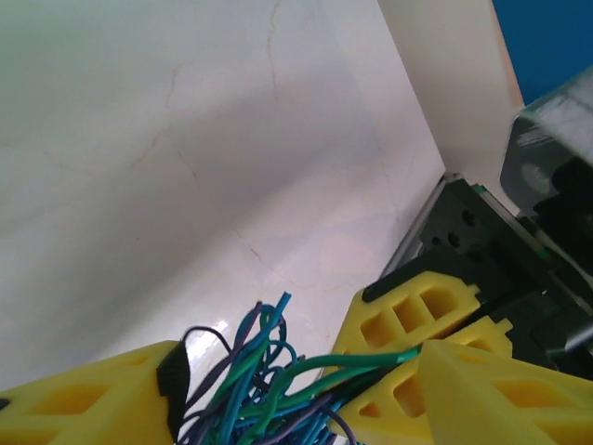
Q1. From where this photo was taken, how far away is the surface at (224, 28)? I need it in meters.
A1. 0.303 m

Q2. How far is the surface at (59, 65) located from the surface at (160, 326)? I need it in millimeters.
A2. 162 mm

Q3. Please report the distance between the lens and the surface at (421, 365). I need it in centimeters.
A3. 9.0 cm

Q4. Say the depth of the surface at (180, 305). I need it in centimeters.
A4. 23.4 cm

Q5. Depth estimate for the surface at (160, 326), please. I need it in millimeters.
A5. 222 mm

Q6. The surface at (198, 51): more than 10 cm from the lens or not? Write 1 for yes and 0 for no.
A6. 1

